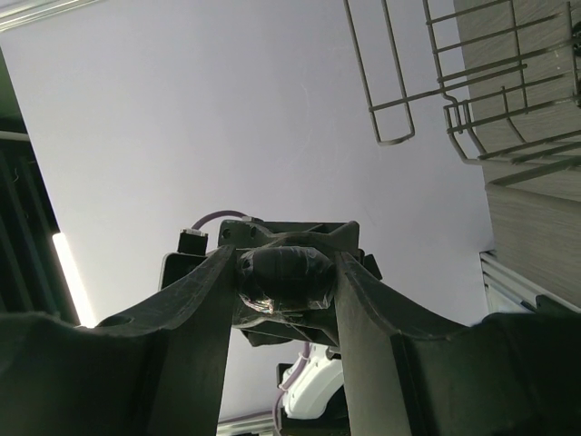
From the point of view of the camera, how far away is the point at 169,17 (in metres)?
0.728

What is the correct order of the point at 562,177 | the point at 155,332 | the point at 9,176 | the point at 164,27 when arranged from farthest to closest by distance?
the point at 9,176, the point at 164,27, the point at 562,177, the point at 155,332

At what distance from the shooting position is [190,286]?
9.9 centimetres

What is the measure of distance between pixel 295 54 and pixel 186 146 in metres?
0.300

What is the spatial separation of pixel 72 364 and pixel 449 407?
0.165 ft

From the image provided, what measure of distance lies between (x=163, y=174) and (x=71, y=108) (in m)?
0.249

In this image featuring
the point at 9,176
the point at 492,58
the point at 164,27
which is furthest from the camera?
the point at 9,176

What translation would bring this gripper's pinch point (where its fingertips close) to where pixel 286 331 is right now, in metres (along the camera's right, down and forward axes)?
(-0.001, 0.053, 0.074)

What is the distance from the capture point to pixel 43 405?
0.127 ft

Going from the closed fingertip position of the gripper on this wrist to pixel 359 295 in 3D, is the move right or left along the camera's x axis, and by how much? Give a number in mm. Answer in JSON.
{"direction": "right", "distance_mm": 21}

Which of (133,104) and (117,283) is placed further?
(117,283)

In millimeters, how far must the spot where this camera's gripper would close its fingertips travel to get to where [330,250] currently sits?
26

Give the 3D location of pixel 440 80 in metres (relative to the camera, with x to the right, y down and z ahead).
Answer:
(0.151, -0.139, 0.357)

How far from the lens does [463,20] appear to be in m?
0.606

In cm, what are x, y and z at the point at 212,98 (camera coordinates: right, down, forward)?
(-16.7, -25.1, 74.8)

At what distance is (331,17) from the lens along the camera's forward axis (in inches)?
27.77

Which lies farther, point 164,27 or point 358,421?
point 164,27

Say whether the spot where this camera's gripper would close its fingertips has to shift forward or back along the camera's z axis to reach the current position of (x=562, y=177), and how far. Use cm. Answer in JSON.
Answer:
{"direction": "forward", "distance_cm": 29.8}

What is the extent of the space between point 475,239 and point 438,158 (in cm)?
19.2

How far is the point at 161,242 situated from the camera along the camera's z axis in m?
0.809

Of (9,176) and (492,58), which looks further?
(9,176)

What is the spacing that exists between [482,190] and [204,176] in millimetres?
592

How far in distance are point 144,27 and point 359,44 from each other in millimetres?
447

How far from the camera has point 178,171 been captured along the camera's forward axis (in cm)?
77.8

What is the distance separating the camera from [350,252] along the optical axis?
192 mm

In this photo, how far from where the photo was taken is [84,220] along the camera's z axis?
2.668 ft

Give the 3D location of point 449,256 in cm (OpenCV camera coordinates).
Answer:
(34.3, 8.5, 76.8)
